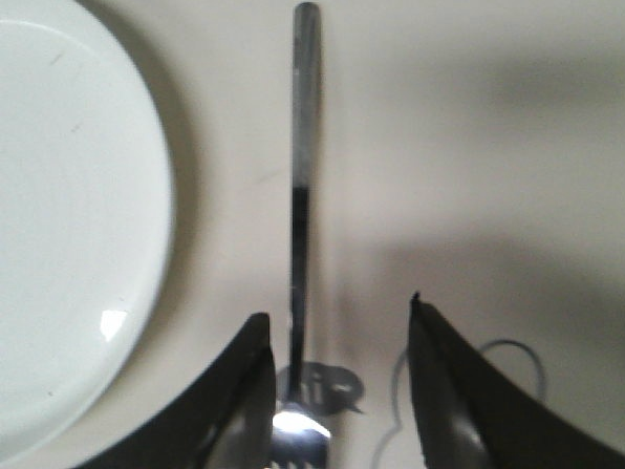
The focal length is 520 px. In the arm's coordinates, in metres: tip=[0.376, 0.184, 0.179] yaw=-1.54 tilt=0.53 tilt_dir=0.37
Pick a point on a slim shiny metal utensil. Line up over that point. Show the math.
Slim shiny metal utensil: at (299, 443)
Going straight down, the gripper lands at: (378, 322)
Offset right in the image ≈ -0.027 m
Offset up in the image ≈ -0.038 m
Image right, in the arm's axes = (cos(yaw), sin(yaw)) = (cos(-1.54), sin(-1.54)) = (0.031, -1.000)
Image up, in the arm's axes = (-sin(yaw), cos(yaw)) = (1.000, 0.031)
Move = offset right * image right + offset up * image up = -0.027 * (0.031, -1.000) + (-0.038) * (1.000, 0.031) = (-0.039, 0.026) m
New position = tip + move = (0.376, 0.184) + (-0.039, 0.026) = (0.337, 0.210) m
Distance to move = sqrt((-0.039)^2 + 0.026^2) = 0.047 m
Lined up before moving (within 0.02 m)? 0.047 >= 0.02, so no
